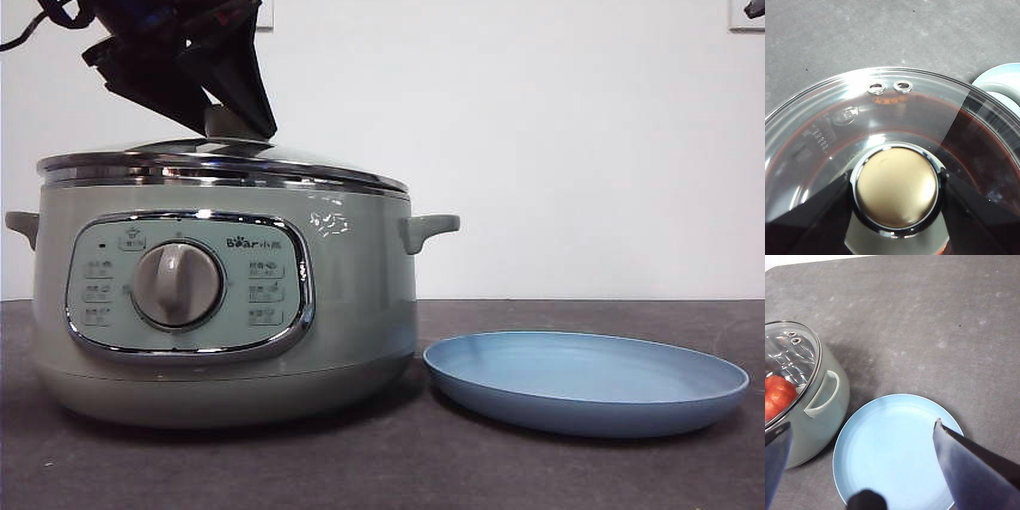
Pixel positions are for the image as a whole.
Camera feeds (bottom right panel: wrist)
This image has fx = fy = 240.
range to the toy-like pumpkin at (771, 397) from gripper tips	29.0 cm.
